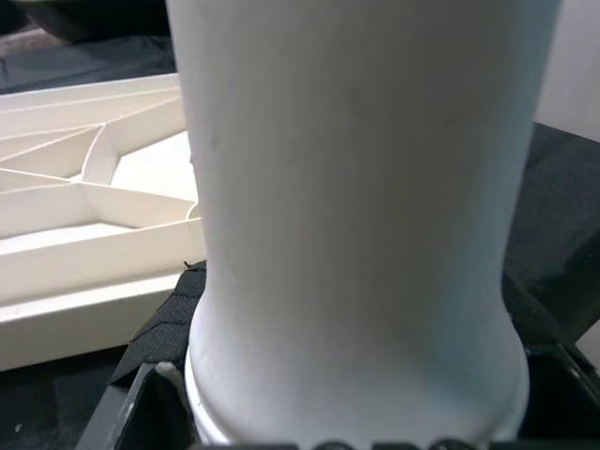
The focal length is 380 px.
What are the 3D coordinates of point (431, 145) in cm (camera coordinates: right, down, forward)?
(1.5, -0.9, 4.5)

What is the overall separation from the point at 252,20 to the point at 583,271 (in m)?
0.235

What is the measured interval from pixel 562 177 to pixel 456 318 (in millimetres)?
274

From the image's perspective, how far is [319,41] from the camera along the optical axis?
0.133 feet

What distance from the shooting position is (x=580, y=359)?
63 millimetres

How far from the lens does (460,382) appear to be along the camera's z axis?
0.203ft

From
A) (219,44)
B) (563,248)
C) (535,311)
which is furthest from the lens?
(563,248)

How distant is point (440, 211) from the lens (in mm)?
50

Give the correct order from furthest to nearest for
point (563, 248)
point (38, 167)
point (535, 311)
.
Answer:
point (38, 167), point (563, 248), point (535, 311)

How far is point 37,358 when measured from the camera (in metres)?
0.160

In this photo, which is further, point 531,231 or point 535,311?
point 531,231

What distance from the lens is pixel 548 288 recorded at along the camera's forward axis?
0.647 ft

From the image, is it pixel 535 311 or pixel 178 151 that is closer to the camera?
pixel 535 311

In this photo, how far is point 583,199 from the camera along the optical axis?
252mm

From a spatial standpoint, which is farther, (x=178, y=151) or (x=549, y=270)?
(x=178, y=151)

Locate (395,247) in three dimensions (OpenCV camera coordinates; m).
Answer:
(0.012, 0.003, 0.051)

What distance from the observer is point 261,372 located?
0.196ft

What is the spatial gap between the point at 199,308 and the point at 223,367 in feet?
0.047

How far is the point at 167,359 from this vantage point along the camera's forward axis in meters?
0.065

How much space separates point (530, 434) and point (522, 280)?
0.513ft

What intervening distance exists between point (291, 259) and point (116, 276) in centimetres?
15.4

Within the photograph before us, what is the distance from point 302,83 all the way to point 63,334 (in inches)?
6.62

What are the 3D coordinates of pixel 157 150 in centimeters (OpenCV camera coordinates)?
(-12.1, -6.1, 31.3)
